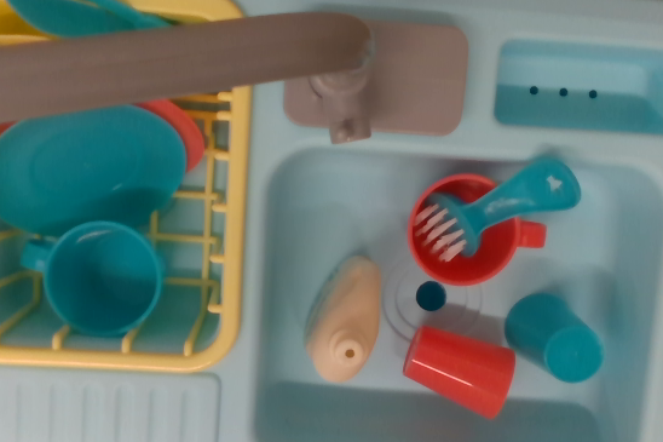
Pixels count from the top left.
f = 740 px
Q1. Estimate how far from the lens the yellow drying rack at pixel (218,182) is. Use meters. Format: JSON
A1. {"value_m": 0.413}

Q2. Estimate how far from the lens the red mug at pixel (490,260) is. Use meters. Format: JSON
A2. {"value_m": 0.395}

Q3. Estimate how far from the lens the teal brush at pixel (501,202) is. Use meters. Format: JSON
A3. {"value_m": 0.376}

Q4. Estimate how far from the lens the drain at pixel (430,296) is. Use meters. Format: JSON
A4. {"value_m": 0.435}

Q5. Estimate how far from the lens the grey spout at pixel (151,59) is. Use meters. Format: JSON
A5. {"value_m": 0.183}

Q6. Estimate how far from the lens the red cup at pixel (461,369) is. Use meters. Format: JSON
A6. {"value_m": 0.403}

